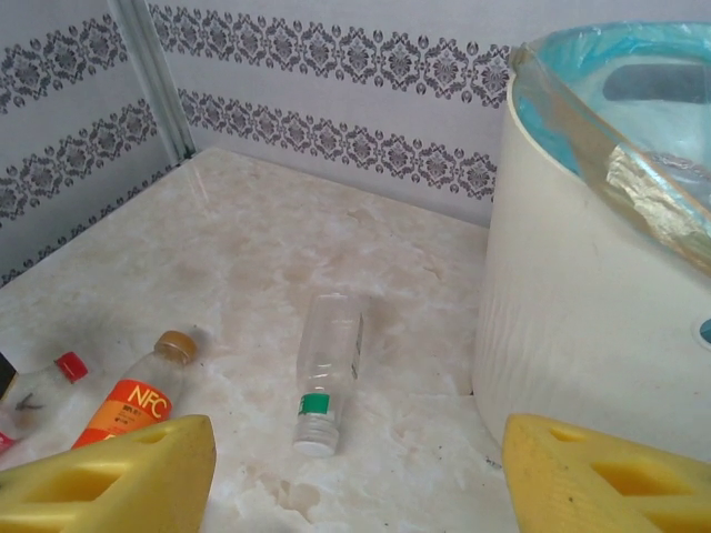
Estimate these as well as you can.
Quick one: fingertip distance to the bin at pixel x=556, y=289? -> 0.180 m
